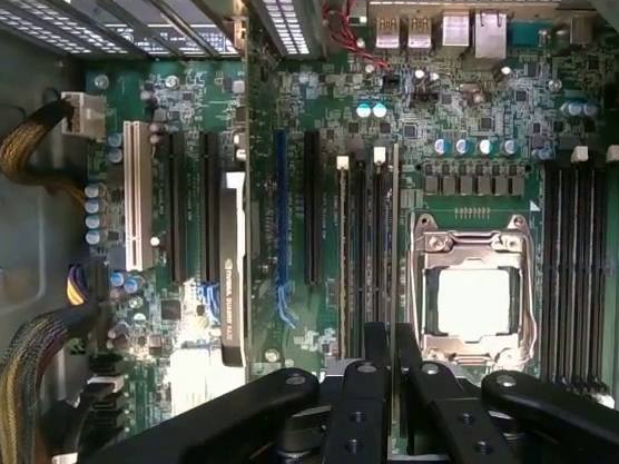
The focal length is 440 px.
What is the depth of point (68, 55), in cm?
24.6
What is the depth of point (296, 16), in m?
0.19
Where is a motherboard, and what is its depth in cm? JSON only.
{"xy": [281, 205], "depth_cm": 25.8}
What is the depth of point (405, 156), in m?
0.26
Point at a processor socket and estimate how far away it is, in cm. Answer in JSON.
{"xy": [473, 275], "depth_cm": 26.0}
